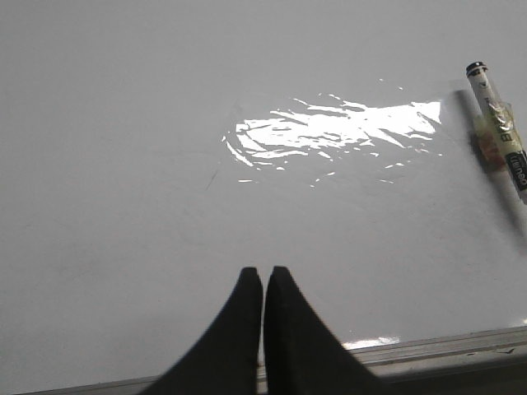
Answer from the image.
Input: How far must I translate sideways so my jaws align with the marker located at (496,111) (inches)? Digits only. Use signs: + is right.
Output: +6.9
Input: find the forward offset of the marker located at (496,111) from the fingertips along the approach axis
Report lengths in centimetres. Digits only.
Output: 20.1
